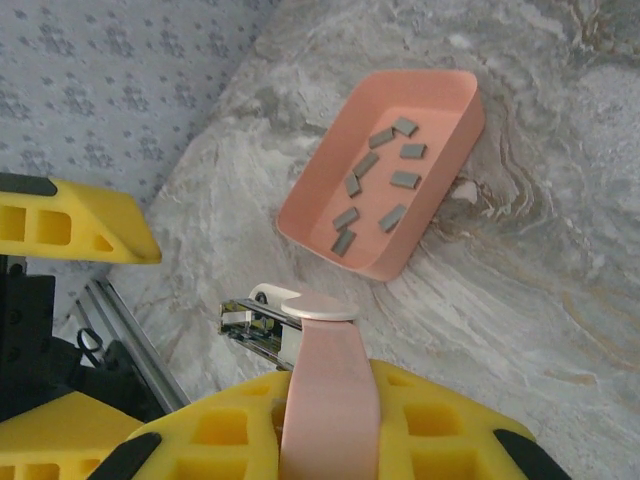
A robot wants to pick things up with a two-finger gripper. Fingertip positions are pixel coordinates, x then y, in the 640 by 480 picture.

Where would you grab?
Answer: [[413, 187], [478, 192]]

